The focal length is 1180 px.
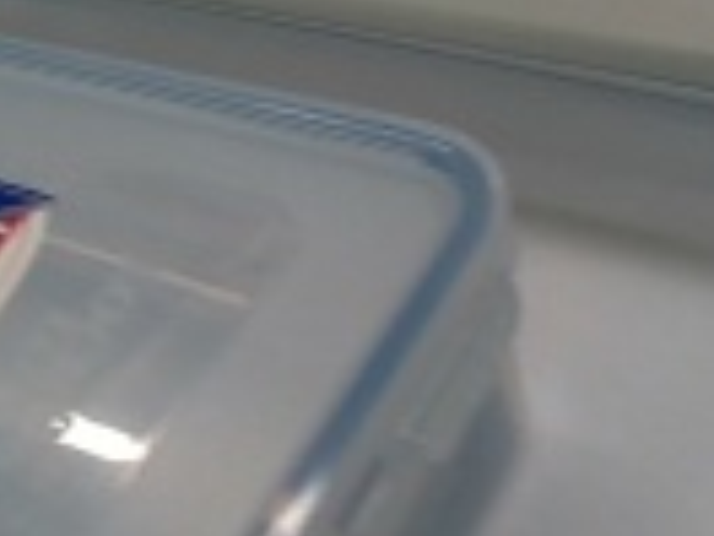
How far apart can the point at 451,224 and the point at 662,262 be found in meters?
0.086

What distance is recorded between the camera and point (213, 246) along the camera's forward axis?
0.187m

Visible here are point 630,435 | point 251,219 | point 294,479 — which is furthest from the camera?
point 630,435

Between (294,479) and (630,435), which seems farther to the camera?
(630,435)

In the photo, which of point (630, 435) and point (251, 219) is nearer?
point (251, 219)

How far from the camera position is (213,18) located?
0.345 metres

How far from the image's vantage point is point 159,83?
216 mm

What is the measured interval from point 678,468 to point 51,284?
0.117m

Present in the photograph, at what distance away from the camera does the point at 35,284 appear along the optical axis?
7.52 inches

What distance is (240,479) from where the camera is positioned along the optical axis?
15.9 centimetres

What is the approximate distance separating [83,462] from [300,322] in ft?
0.123

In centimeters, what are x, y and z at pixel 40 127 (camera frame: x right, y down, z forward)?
(-5.9, -2.6, 21.8)

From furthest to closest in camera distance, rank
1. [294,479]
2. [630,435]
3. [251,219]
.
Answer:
[630,435]
[251,219]
[294,479]

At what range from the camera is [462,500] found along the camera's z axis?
0.224 meters

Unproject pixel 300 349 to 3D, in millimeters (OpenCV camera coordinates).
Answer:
(-8, 12, 170)

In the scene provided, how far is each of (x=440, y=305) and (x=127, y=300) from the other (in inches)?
1.97

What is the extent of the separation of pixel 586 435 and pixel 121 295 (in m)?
0.095

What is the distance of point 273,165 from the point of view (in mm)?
194

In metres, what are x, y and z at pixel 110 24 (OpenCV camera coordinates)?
(-0.074, -0.072, 0.358)

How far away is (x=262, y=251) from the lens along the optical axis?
0.601ft

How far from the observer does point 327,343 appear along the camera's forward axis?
17.0cm

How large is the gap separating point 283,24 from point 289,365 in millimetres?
182
